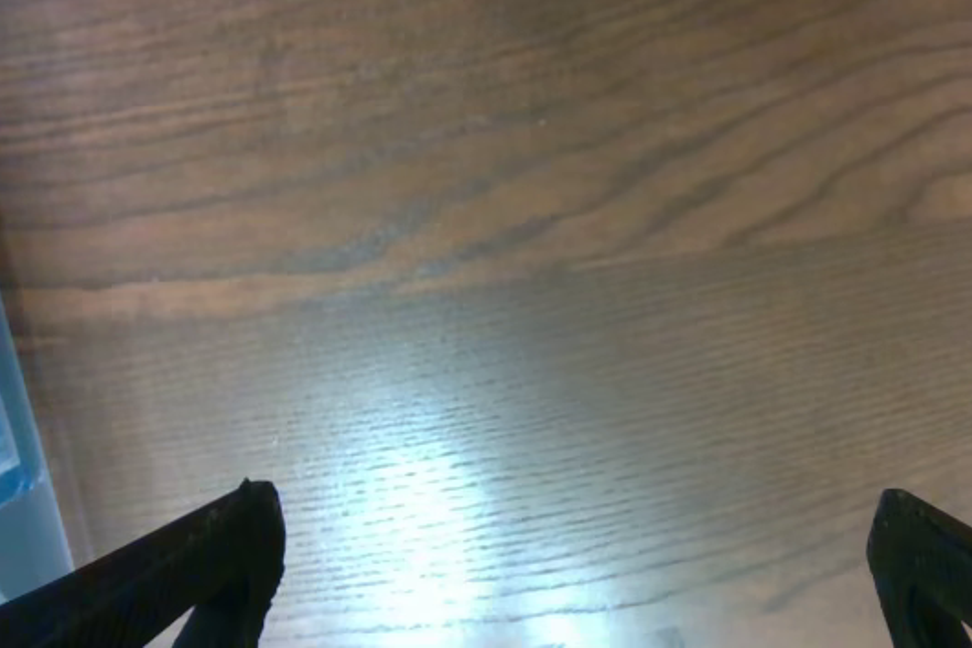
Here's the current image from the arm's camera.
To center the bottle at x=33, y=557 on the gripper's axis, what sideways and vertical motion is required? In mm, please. The gripper should go 240mm left and 134mm down.
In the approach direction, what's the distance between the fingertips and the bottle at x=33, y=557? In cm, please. Around 11.9cm forward.
